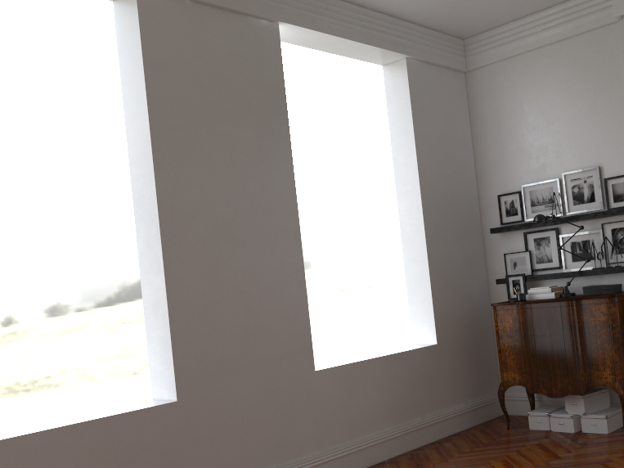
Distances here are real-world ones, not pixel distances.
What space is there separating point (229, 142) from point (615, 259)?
371cm

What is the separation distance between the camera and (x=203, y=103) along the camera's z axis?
5270 mm

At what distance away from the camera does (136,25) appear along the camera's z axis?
16.4 feet

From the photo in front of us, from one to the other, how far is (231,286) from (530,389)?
3048 mm

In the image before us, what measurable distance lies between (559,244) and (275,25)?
11.2ft

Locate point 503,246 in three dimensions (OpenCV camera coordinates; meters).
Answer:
(1.99, 0.13, 7.44)

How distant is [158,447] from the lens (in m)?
4.64

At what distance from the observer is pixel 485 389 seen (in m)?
7.30

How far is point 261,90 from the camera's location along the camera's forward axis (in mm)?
5678

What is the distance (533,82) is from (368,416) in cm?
369

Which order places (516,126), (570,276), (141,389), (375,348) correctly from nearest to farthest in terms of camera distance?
(570,276) < (516,126) < (141,389) < (375,348)

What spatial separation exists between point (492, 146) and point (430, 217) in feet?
3.84

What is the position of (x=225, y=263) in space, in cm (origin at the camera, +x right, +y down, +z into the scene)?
(-62, 21, 521)

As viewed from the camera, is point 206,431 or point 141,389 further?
point 141,389

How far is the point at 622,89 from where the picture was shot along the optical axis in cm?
654

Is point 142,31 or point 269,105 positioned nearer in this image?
point 142,31

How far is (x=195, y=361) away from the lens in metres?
4.93

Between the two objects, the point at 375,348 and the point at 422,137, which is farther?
the point at 375,348

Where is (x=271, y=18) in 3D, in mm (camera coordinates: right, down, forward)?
(-309, -1683, 5800)

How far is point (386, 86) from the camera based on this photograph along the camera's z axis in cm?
722

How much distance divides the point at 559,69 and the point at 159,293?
4458 mm

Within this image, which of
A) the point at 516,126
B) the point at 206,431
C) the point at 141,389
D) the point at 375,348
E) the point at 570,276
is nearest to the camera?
the point at 206,431

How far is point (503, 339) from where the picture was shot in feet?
22.1
